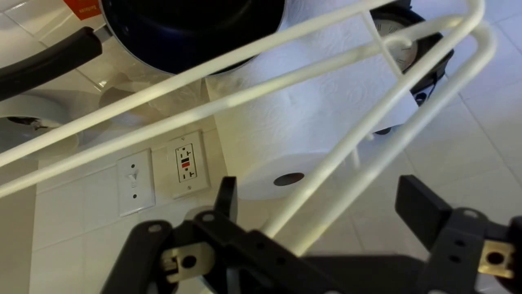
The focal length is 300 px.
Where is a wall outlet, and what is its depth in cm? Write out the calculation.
Position in the image: (185, 150)
Edges: (170, 167), (205, 161)
Span in pixels = √((205 - 170)² + (167 - 161)²) = 36 px
Real span ≈ 6.7 cm
Depth = focal length × real span / span in pixels = 300 × 6.7 / 36 = 55.8 cm
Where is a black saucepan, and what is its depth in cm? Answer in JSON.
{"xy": [176, 33], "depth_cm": 40.4}
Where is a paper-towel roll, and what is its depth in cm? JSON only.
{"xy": [279, 132], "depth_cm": 35.1}
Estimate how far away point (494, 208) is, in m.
0.396
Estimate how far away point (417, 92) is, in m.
0.444
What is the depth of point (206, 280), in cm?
11.3
